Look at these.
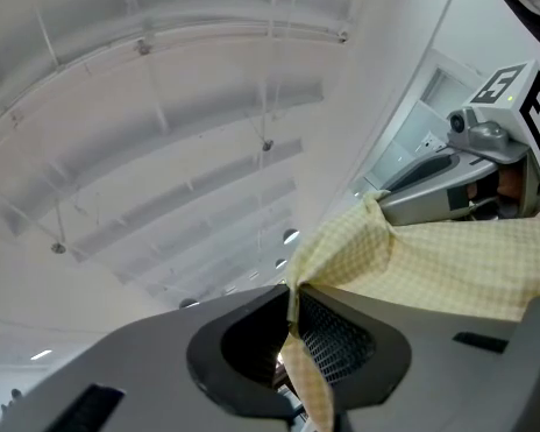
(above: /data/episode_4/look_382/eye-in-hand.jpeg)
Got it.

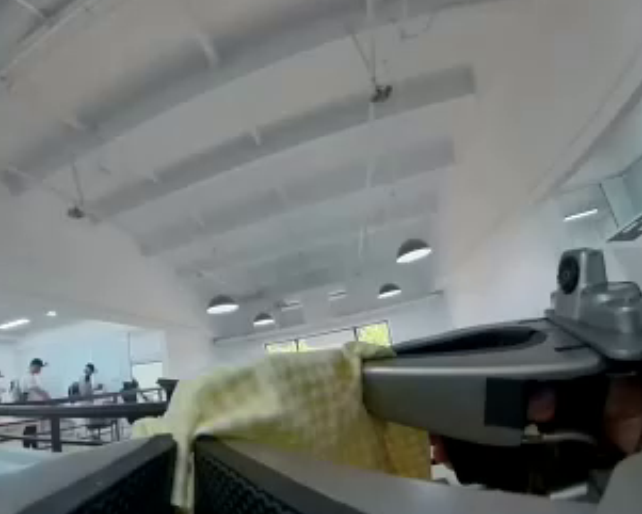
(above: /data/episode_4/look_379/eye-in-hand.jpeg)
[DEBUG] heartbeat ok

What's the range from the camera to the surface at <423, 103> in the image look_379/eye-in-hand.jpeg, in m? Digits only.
3.97
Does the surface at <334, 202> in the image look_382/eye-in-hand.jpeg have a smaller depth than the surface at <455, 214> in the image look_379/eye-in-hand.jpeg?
yes
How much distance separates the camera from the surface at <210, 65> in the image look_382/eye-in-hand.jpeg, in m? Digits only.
1.65
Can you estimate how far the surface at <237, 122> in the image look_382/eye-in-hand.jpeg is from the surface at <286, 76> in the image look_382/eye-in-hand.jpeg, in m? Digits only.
1.11
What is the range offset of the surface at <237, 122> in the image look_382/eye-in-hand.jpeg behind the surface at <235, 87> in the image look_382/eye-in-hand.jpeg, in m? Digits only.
0.44
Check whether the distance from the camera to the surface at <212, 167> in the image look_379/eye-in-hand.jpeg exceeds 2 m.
yes
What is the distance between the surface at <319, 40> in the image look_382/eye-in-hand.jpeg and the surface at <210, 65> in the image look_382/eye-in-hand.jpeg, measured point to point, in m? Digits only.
1.65
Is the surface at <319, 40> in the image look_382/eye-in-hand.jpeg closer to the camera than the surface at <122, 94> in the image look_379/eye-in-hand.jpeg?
yes
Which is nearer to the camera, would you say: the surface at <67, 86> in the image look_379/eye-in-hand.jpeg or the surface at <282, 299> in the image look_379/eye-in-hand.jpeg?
surface at <67, 86> in the image look_379/eye-in-hand.jpeg
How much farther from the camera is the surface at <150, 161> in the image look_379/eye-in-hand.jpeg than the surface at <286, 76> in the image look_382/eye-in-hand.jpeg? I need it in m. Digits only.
1.22
